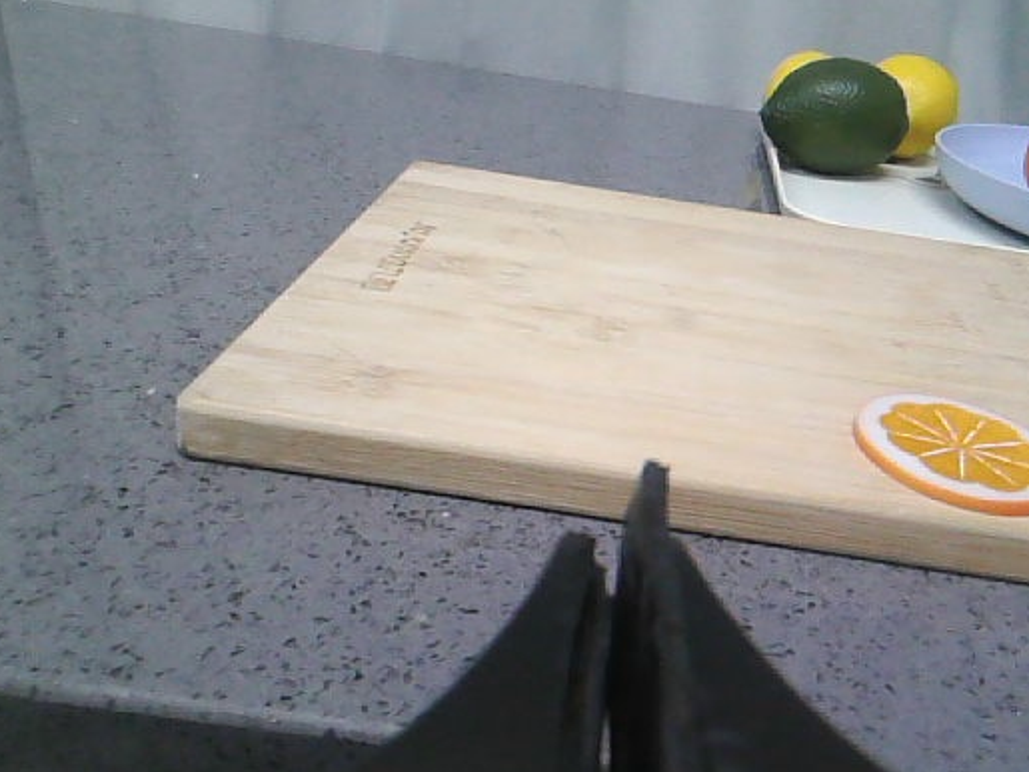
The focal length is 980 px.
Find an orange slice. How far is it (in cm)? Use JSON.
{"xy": [958, 453], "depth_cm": 27.1}
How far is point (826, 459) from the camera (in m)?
0.267
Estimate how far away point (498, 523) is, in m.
0.248
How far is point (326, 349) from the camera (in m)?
0.284
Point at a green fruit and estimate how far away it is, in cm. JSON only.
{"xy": [834, 117], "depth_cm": 56.5}
